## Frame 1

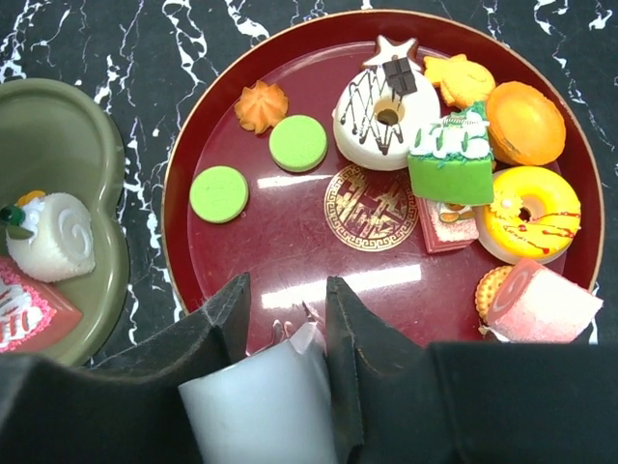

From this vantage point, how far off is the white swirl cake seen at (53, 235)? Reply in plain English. Seen from the camera, the white swirl cake seen at (53, 235) lies at a depth of 11.1 inches.
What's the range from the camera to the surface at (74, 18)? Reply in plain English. The distance between the camera and the surface at (74, 18) comes out to 15.0 inches.
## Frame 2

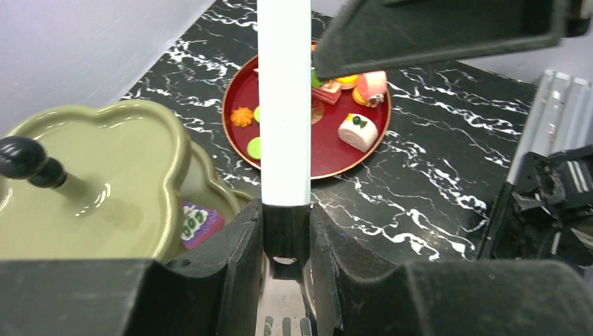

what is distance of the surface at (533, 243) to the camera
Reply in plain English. The camera is separated from the surface at (533, 243) by 17.1 inches.
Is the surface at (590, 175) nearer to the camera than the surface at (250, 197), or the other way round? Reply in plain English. In this photo, of the surface at (250, 197) and the surface at (590, 175), the one closer to the camera is the surface at (590, 175).
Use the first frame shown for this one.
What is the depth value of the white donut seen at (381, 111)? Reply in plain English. The z-distance from the camera to the white donut seen at (381, 111) is 10.8 inches.
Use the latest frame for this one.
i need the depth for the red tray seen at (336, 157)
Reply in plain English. From where the picture was taken, the red tray seen at (336, 157) is about 20.5 inches away.
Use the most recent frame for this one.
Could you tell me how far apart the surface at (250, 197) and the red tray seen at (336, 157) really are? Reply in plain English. In the real scene, the surface at (250, 197) and the red tray seen at (336, 157) are separated by 6.3 inches, point to point.
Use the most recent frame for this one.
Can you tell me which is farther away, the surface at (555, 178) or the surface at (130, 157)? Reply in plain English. Of the surface at (555, 178) and the surface at (130, 157), the camera is farther from the surface at (555, 178).
